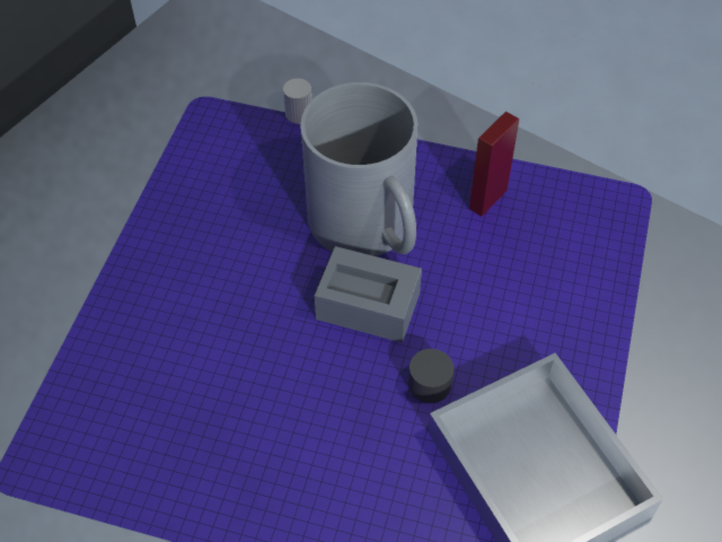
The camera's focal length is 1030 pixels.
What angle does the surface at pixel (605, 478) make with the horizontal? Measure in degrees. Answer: 0
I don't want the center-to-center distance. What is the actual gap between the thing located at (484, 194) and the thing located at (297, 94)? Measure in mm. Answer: 172
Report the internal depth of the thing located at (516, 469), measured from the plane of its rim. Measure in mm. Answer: 25
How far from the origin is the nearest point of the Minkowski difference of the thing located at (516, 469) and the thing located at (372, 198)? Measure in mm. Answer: 122
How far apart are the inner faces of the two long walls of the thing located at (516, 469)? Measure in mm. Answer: 96
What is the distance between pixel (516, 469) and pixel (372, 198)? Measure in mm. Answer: 225
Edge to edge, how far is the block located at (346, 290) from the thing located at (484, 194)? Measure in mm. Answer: 93
